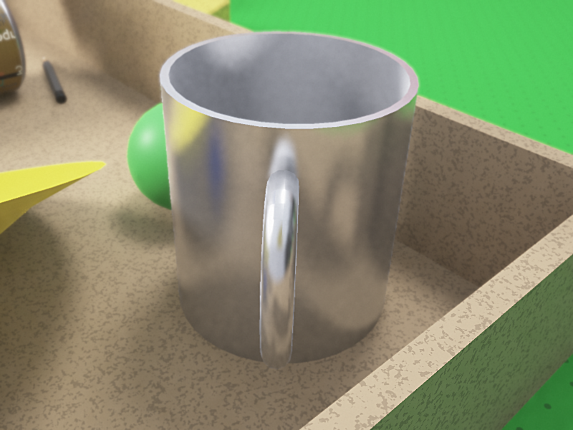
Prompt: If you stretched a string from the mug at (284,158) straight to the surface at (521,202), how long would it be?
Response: ~11.2cm

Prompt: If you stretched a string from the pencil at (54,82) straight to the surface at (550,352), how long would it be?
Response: ~37.2cm

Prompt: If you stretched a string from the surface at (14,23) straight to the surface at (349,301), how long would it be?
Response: ~30.8cm

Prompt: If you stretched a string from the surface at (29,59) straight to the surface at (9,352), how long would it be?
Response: ~32.8cm

